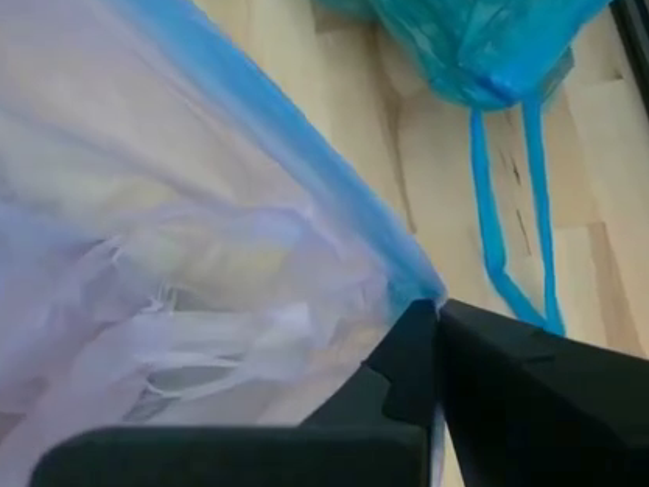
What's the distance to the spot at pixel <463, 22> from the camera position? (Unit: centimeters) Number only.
25.2
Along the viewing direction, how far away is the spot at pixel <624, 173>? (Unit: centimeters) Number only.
32.9
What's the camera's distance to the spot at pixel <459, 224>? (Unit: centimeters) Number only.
34.2
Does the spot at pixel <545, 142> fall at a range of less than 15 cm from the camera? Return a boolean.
false
